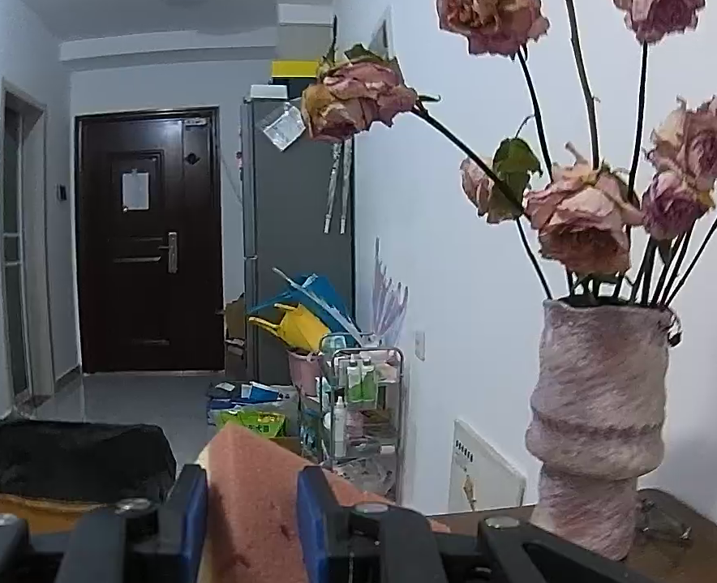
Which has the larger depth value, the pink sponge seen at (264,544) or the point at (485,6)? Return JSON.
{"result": "point at (485,6)"}
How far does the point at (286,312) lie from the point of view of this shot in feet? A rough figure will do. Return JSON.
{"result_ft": 9}
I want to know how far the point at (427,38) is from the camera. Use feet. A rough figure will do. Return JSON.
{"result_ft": 5}
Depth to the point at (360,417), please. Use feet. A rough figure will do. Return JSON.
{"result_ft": 7}
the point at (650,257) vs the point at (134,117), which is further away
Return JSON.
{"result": "point at (134,117)"}
